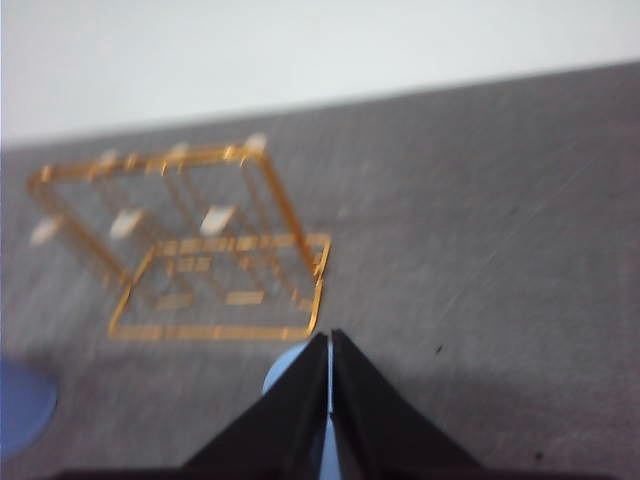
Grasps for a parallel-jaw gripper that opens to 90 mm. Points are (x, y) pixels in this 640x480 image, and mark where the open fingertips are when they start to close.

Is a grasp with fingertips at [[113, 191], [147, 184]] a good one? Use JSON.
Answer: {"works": false, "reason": "too_narrow"}

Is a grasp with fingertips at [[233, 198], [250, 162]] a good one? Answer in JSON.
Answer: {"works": false, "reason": "off_balance"}

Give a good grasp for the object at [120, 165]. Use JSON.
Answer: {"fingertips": [[134, 197], [149, 176]]}

